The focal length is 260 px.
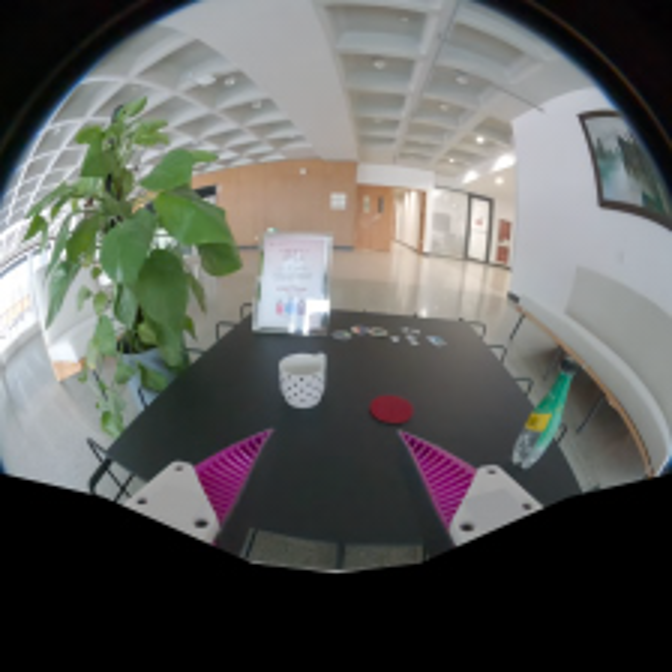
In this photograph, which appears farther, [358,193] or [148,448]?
[358,193]

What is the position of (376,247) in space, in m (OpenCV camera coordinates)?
(1.147, -2.504, 7.156)

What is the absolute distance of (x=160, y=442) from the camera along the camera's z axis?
358 millimetres

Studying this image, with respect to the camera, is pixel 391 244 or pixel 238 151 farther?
pixel 391 244

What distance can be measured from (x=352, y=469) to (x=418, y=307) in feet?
9.987

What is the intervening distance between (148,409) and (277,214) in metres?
7.427

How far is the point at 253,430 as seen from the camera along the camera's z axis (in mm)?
432

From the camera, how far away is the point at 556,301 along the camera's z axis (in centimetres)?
209.5

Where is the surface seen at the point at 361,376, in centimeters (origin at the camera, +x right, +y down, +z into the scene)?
(6.1, 9.9, 62.5)

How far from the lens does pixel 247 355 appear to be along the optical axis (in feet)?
2.277

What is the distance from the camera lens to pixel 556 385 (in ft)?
0.970

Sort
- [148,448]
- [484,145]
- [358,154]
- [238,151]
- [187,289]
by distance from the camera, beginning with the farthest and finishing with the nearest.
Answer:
[358,154] → [238,151] → [484,145] → [187,289] → [148,448]

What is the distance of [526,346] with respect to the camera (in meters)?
1.881

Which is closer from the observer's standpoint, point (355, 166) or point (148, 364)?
point (148, 364)

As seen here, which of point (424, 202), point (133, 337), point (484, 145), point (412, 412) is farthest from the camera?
point (424, 202)

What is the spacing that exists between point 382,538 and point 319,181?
25.230 ft

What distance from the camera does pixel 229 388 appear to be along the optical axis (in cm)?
54.2

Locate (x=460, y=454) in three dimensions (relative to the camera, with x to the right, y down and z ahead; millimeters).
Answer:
(217, 209, 388)

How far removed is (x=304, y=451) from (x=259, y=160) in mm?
8073

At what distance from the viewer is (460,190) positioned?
5.917 m

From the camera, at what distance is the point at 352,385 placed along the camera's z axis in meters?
0.589

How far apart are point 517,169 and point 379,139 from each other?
358.4 cm

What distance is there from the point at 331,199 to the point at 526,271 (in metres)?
5.508
